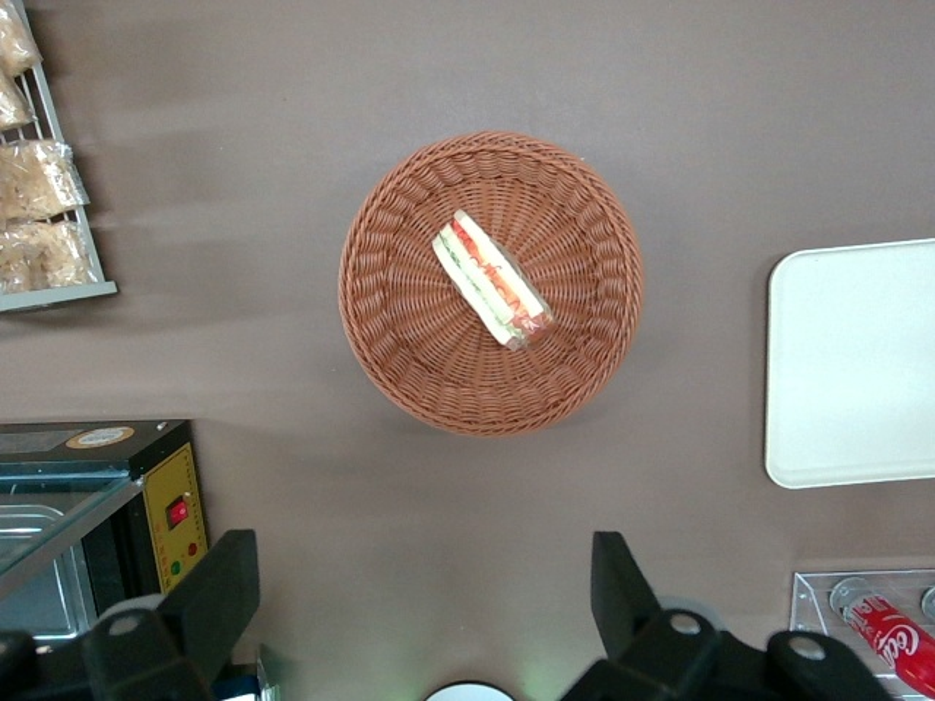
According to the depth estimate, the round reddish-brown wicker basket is 604 mm from the camera.
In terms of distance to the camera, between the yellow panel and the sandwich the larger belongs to the yellow panel.
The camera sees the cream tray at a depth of 609 mm.
